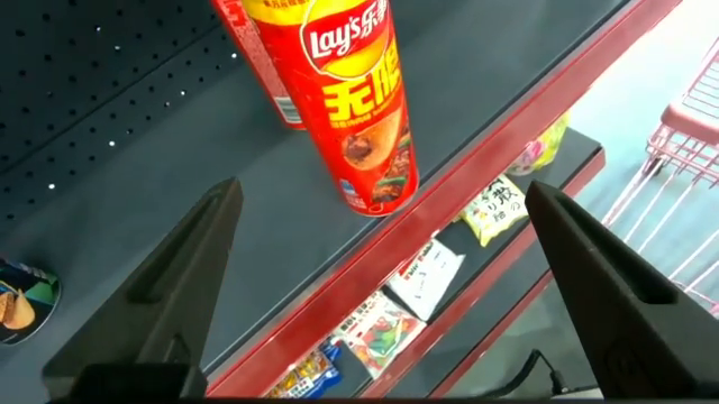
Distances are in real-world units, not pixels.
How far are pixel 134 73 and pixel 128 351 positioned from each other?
421mm

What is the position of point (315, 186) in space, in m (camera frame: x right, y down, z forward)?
(-0.040, -0.021, 0.326)

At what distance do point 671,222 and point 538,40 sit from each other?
44.60 inches

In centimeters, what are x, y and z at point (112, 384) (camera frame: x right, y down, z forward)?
(-4.1, 2.9, 6.1)

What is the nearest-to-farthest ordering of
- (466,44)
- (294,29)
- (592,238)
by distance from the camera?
(592,238) < (294,29) < (466,44)

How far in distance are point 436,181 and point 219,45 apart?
0.31 m

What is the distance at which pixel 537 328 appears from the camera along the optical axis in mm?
1096

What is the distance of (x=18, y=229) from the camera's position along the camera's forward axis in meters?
0.40

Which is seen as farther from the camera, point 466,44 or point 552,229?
point 466,44

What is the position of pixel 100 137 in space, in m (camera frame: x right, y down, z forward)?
(-0.289, -0.082, 0.406)

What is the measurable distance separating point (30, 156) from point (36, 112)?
4.8 centimetres

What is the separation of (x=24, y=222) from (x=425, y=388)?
91.6 cm

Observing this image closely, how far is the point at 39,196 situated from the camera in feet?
1.31

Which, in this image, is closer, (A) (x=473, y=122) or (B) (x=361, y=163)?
(B) (x=361, y=163)

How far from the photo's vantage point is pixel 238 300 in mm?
288

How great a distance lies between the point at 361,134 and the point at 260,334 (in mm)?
165

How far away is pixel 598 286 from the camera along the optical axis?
9.0cm

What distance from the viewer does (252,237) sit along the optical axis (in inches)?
12.42

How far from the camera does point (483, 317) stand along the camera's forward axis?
3.362ft

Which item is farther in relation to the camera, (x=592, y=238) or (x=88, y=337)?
(x=592, y=238)

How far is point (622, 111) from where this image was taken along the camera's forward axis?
4.396ft

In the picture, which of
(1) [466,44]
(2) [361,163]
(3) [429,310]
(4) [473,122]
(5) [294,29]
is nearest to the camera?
(5) [294,29]

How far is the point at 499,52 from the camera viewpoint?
358 mm
